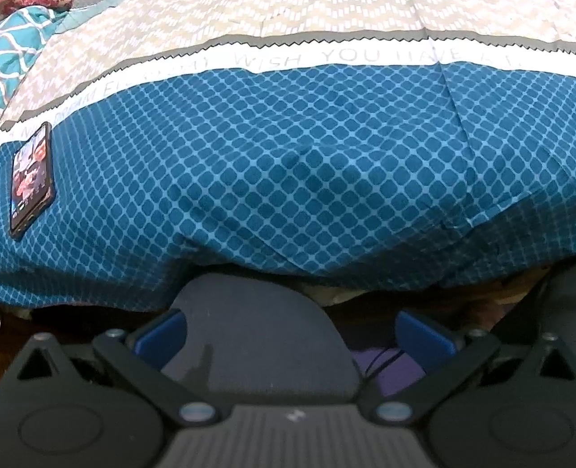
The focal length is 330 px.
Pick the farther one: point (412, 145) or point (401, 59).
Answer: Point (401, 59) is the farther one.
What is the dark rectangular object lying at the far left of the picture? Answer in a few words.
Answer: A phone
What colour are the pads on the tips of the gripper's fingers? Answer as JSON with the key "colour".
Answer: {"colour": "blue"}
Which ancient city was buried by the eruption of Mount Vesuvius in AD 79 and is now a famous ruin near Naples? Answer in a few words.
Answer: Pompeii
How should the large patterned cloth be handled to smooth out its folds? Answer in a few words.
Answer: Pinch an edge and pull gently
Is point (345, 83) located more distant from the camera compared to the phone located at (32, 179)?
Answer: No
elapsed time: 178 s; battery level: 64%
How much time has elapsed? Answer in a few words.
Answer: 178 s
